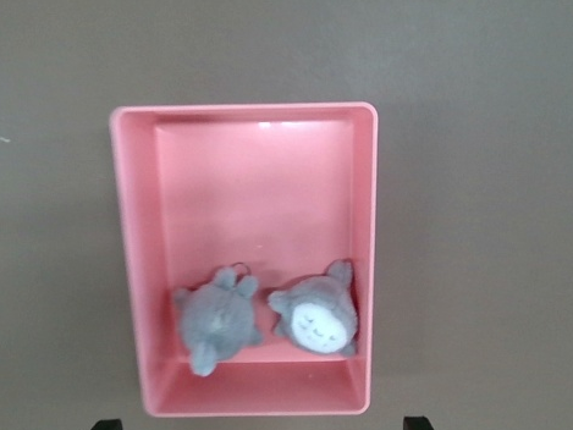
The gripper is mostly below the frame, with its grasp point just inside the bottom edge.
Operator: How much more forward travel do the fingers need to be level with the grey plush toy located at (216,327)?
Robot: about 13.5 inches
Operator: How much more forward travel do the fingers need to be level with the pink bin located at (265,187)?
Robot: about 15.2 inches
Operator: Is the grey plush toy located at (216,327) left or right of the robot hand?
Robot: left
Operator: Is my end effector aligned on the pink bin located at (265,187) inside 2 inches? Return a boolean.
Robot: false
